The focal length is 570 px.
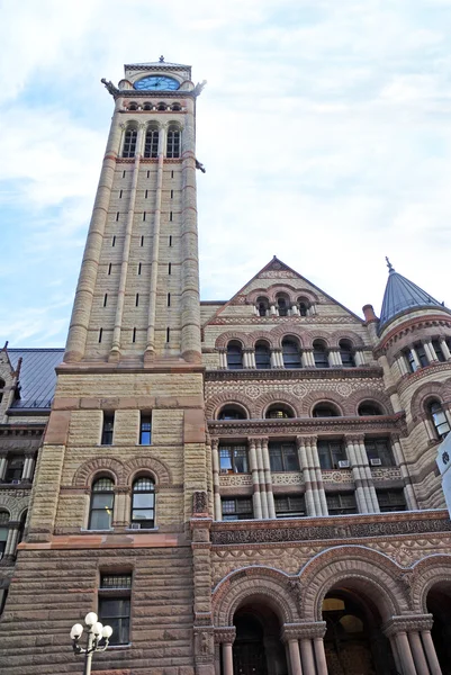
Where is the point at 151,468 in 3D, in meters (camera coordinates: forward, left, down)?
(21.27, 2.78, 4.91)

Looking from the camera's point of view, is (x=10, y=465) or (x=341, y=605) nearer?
(x=341, y=605)

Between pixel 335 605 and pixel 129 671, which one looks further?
pixel 335 605

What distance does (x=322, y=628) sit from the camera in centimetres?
1736

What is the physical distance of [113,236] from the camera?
3198 centimetres

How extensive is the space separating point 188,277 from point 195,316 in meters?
2.86

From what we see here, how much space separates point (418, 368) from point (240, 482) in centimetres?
963

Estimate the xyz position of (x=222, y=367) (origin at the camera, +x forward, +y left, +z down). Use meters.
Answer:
(27.89, 0.17, 1.46)

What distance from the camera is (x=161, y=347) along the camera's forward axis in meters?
26.3

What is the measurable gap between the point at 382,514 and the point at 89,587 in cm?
1014

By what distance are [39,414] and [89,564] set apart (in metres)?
12.3

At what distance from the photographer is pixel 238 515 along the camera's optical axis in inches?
902

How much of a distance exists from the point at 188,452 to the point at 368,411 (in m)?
10.1

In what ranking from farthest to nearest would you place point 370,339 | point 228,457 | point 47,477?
1. point 370,339
2. point 228,457
3. point 47,477

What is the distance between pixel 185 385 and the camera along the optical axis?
24172 millimetres

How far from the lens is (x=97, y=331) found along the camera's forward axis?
26906mm

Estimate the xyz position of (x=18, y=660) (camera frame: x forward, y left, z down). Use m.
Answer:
(16.34, 5.96, 9.31)

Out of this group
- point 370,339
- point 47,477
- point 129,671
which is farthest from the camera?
point 370,339

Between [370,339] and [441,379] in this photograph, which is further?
[370,339]

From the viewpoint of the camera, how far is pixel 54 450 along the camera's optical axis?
21344 mm

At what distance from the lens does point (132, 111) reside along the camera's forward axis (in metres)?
41.3

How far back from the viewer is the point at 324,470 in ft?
79.5

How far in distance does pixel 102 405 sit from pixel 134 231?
12.8 metres
